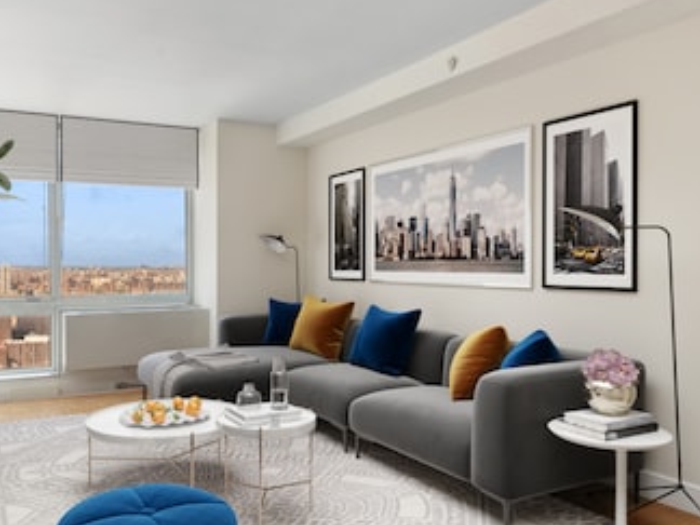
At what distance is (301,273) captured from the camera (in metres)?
6.55

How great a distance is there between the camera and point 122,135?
6122mm

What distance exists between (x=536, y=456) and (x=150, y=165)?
15.3 ft

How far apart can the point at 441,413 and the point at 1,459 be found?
2741 mm

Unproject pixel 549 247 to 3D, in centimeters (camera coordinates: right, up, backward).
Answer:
(118, 9, -402)

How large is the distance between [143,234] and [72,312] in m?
1.04

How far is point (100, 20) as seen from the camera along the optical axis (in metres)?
3.62

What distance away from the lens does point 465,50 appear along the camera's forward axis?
4147 mm

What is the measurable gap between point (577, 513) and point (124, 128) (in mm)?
5036

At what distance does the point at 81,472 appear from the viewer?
370 centimetres

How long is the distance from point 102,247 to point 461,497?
170 inches

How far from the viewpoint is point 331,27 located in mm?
3866

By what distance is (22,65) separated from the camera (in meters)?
4.39

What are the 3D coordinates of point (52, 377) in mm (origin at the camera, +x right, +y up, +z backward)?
(-2799, -1075, -5863)

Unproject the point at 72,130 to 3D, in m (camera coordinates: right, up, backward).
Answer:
(-2.62, 1.24, -5.88)

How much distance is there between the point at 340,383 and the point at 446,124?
205 cm

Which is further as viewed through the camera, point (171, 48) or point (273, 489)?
point (171, 48)

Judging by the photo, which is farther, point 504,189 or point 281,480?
point 504,189

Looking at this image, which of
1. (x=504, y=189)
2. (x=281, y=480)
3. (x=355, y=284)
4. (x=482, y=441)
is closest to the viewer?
(x=482, y=441)

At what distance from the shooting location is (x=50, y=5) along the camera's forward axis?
11.1 feet

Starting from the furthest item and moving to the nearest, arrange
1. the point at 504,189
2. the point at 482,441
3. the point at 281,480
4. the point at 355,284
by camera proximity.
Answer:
the point at 355,284 > the point at 504,189 > the point at 281,480 > the point at 482,441

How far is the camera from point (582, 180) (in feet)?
12.5

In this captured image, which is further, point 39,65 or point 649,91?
point 39,65
